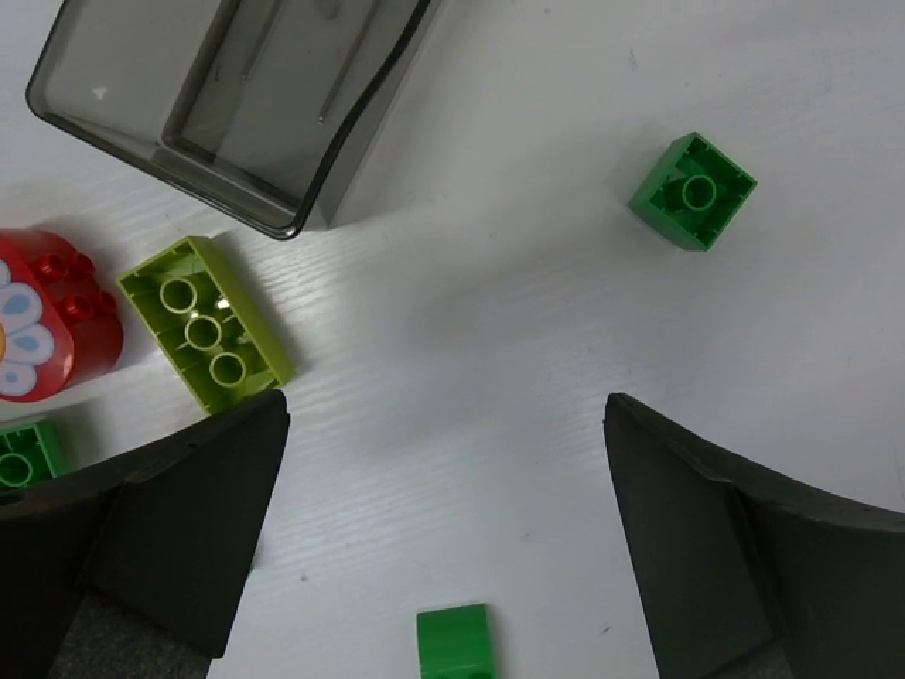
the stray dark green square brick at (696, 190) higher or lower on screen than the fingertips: higher
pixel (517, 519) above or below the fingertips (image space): below
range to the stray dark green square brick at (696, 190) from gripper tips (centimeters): 14
